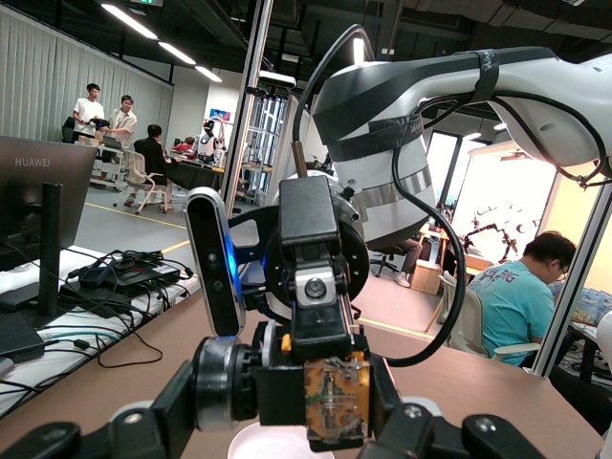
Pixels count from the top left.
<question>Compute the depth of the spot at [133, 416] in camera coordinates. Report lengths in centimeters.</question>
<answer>approximately 11.1 centimetres</answer>
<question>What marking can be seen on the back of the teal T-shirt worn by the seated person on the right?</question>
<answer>There is some small printed lettering or a graphic on the back of the shirt.</answer>
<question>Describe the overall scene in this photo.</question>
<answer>This is an indoor robotics workspace, with a white robot arm and a black gripper mechanism close to the camera over a brown table. A monitor and tangled cables sit on a white desk to the left. Several people are standing or sitting in the background under a dark ceiling with strip lights.</answer>
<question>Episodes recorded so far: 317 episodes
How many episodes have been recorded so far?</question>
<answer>317 episodes</answer>
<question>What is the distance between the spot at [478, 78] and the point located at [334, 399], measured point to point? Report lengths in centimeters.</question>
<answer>approximately 32.5 centimetres</answer>
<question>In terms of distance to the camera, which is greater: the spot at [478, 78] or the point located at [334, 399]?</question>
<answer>the spot at [478, 78]</answer>
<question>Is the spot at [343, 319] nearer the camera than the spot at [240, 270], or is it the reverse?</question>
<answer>the spot at [343, 319]</answer>
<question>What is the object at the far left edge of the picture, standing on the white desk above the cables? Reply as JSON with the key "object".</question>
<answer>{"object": "computer monitor"}</answer>
